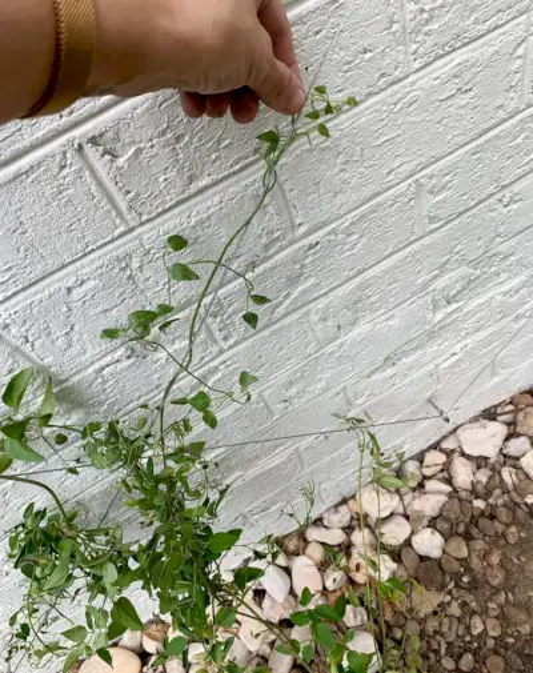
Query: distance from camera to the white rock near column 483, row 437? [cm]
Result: 118.8 centimeters
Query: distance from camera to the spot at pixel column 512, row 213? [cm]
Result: 96.2 centimeters
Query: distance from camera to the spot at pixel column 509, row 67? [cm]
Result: 83.5 centimeters
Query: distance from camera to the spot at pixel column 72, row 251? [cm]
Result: 74.8 centimeters
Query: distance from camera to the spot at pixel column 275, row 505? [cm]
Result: 112.0 centimeters
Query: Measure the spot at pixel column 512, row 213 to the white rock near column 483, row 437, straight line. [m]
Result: 0.337 meters
